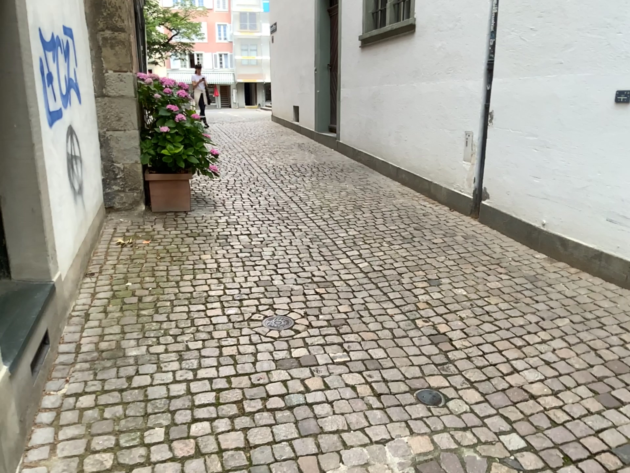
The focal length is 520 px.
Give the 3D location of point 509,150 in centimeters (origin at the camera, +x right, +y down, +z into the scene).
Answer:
(169, -73, 444)

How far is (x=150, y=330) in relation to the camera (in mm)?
2934

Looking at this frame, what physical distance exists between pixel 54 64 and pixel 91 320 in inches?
61.7

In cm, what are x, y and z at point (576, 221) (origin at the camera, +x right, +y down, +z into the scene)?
(191, -11, 376)

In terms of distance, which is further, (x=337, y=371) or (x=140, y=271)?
(x=140, y=271)

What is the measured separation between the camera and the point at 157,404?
230 cm

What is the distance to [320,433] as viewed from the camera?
2156mm

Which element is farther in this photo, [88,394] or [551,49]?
[551,49]

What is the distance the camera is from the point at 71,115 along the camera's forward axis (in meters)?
3.59

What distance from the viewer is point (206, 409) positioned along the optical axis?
7.49 feet

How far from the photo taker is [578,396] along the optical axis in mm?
2404

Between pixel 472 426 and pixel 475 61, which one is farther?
pixel 475 61

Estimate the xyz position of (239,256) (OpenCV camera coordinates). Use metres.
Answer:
(-0.56, 0.15, 4.15)

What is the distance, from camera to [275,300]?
133 inches

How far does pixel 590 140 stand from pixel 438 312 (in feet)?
5.35

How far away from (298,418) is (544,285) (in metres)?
2.12

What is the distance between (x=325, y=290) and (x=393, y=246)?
107 cm

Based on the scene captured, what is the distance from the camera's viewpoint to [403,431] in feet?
7.21

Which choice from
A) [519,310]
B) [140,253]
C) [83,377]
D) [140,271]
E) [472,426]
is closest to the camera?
[472,426]

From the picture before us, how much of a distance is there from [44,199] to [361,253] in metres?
2.39

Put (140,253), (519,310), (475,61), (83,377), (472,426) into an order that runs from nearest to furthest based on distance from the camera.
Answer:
(472,426)
(83,377)
(519,310)
(140,253)
(475,61)

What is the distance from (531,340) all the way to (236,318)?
168cm

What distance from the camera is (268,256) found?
164 inches
